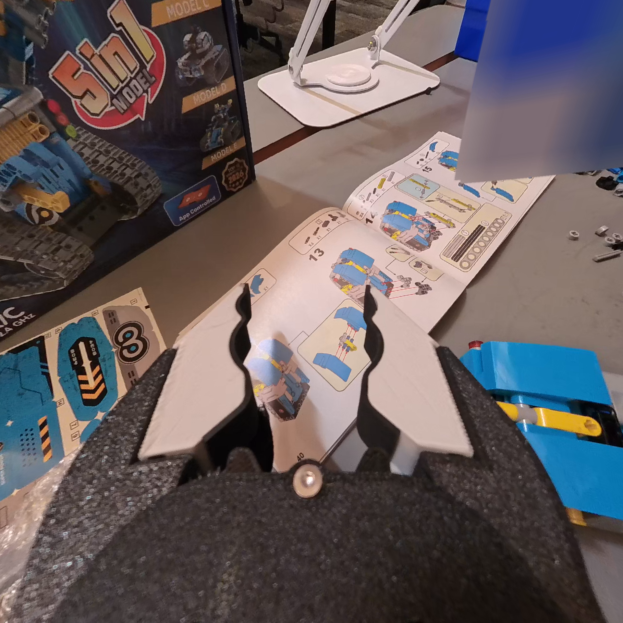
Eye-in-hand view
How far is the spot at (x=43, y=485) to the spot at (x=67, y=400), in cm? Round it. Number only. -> 6
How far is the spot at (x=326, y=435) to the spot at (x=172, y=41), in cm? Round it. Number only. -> 25
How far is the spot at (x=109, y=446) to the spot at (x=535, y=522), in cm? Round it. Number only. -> 9
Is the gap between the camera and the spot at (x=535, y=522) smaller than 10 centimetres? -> Yes
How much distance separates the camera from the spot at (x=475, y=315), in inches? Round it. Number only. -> 8
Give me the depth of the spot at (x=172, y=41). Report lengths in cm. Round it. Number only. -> 15
